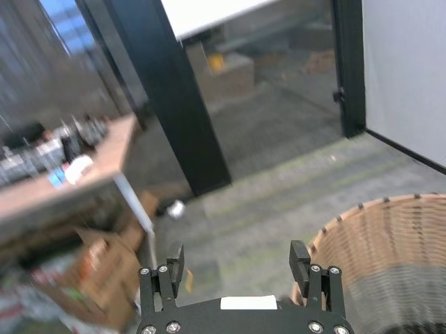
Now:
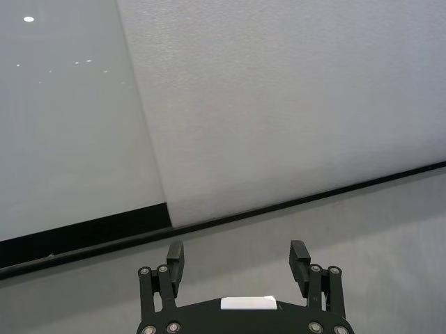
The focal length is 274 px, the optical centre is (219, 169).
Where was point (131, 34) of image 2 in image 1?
out of view
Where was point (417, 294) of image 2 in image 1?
out of view
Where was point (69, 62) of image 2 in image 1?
out of view
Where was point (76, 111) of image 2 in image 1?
out of view
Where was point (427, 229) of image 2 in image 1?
out of view
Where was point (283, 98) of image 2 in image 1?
out of view
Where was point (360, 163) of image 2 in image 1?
out of view
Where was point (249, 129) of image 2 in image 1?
out of view
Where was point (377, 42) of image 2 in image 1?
out of view
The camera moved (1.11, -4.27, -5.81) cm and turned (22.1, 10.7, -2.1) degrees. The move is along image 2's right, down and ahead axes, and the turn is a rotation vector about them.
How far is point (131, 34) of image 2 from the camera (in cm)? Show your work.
Same point in image 1: out of view, so can't triangulate
Estimated depth ≈ 37.5 cm
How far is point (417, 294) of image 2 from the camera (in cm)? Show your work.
Same point in image 1: out of view, so can't triangulate
Estimated depth ≈ 64.0 cm
